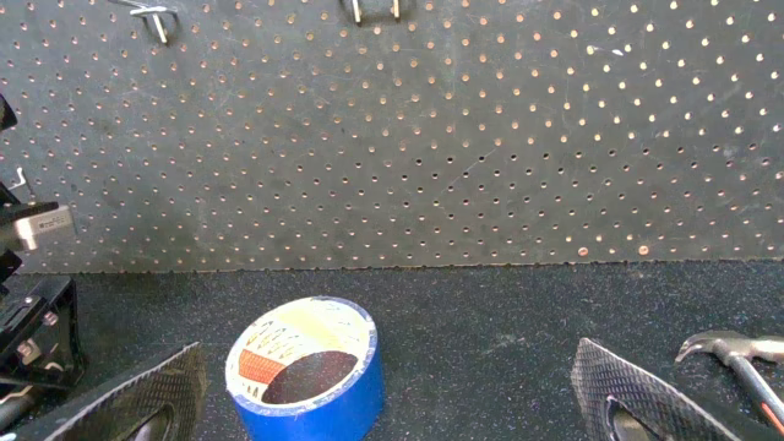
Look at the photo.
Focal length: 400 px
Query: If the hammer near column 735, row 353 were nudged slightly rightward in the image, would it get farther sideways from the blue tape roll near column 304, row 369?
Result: yes
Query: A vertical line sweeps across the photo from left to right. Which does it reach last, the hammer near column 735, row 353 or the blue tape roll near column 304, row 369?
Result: the hammer
